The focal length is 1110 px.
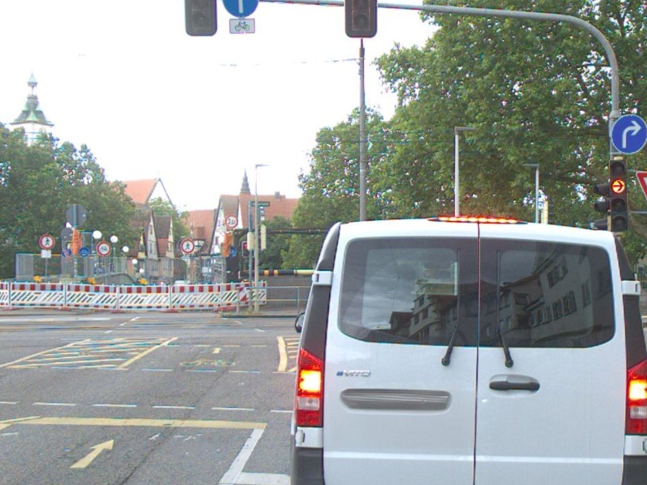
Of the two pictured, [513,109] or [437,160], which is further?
[437,160]

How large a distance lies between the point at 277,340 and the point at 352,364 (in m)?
20.4

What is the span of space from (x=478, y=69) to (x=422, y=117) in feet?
10.5

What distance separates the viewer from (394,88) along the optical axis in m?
45.2

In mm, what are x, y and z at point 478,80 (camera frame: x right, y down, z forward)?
(5949, -5955, 42798)

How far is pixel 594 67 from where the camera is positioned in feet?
169

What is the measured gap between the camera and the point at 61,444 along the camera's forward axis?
10.6 metres

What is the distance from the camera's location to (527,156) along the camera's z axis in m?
41.8

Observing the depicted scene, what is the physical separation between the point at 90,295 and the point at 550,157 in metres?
19.5

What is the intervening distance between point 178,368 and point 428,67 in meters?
28.3

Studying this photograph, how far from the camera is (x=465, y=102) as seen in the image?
146ft

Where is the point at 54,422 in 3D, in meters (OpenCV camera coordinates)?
(-2.83, 1.82, 11.96)

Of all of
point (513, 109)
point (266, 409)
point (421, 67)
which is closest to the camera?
point (266, 409)

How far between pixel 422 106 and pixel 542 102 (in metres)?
4.96

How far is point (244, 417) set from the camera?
12.5 meters

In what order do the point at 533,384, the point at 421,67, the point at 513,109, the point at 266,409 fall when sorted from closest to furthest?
the point at 533,384 → the point at 266,409 → the point at 513,109 → the point at 421,67

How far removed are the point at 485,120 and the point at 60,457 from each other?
112 ft

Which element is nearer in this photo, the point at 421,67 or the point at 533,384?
the point at 533,384

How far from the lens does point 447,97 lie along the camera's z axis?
51699 millimetres

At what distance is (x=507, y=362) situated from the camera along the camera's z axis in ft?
17.6

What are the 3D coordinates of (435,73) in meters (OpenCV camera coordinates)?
(4.57, -6.52, 45.28)

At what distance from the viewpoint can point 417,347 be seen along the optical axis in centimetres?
541
